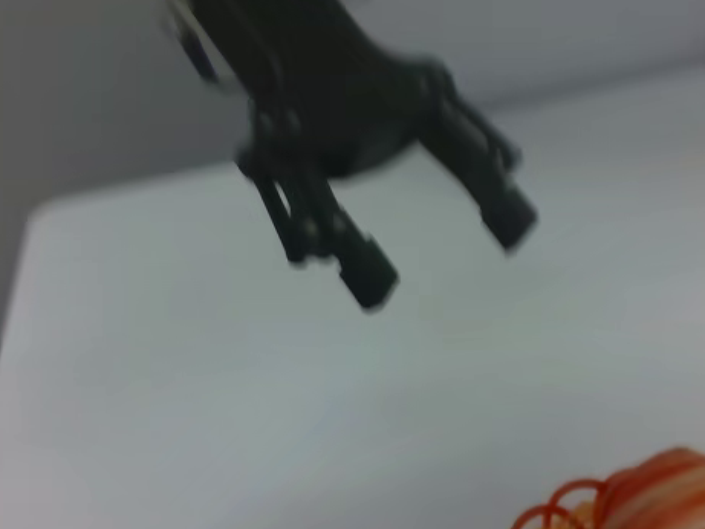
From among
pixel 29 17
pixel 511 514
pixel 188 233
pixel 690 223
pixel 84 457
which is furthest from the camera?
pixel 29 17

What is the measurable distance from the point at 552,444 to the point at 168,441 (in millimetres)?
200

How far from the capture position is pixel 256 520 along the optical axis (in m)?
0.435

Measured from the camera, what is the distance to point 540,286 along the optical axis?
558 millimetres

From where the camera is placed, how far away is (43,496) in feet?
1.540

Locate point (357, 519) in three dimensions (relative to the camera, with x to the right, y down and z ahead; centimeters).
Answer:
(0.2, 11.8, 42.6)

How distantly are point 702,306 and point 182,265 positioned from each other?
0.338 meters

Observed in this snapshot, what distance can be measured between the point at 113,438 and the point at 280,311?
0.132m

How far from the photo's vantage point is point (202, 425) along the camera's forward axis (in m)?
0.498

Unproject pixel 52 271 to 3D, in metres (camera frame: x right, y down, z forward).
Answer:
(-0.213, 0.005, 0.661)

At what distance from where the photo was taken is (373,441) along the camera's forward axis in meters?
0.468

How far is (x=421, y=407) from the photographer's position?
48.4cm

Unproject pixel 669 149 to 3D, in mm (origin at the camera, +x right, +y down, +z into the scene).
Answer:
(229, -83, 677)

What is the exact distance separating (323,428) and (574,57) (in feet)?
1.457

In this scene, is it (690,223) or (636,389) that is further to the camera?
(690,223)

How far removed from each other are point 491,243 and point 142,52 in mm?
479

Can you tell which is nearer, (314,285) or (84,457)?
(84,457)

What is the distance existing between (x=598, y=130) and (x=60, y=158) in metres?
0.552

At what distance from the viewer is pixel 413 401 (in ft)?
1.602

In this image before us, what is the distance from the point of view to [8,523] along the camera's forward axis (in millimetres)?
457

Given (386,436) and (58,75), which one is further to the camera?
(58,75)

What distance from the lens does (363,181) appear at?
2.328 feet

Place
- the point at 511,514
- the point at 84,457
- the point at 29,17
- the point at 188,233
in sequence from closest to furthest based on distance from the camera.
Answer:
the point at 511,514 < the point at 84,457 < the point at 188,233 < the point at 29,17
